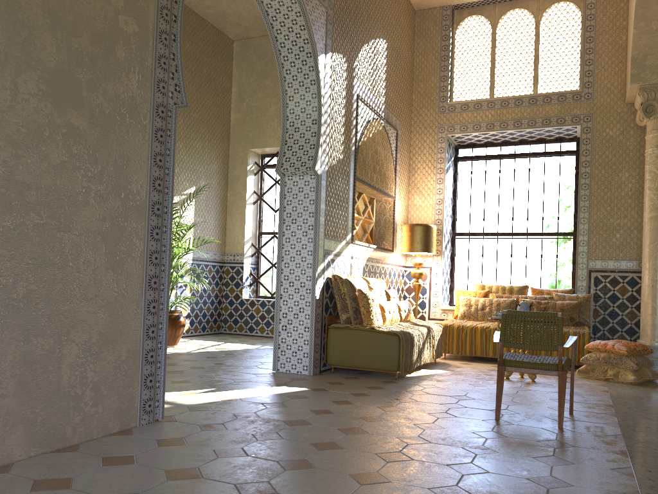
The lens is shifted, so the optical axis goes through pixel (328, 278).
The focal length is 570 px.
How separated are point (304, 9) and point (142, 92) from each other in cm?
383

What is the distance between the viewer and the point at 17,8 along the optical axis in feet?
13.4

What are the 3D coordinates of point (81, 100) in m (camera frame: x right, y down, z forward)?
(-2.01, -1.45, 4.64)

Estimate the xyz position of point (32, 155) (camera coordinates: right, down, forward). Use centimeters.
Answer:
(-221, -91, 424)

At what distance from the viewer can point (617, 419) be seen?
6515 millimetres

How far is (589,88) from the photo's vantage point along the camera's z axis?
1189cm

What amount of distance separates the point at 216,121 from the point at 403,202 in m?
5.55

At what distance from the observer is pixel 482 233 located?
13.6 metres

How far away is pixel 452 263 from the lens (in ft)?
45.5

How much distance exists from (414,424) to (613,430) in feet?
6.85

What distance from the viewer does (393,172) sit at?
12.2 metres

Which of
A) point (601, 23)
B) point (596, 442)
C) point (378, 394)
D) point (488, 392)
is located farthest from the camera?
point (601, 23)

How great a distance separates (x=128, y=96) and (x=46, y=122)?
96 centimetres

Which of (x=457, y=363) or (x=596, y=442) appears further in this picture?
(x=457, y=363)

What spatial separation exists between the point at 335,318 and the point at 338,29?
187 inches

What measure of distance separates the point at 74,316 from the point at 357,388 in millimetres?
4243

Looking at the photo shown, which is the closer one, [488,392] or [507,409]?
[507,409]

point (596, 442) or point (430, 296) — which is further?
point (430, 296)

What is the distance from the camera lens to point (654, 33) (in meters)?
10.2

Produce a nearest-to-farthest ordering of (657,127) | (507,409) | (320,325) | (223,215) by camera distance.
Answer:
(507,409), (320,325), (657,127), (223,215)

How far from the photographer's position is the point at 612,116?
461 inches

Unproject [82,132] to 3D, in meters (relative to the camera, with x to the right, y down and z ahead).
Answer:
(-2.01, -1.20, 4.65)

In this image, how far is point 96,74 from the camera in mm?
4762
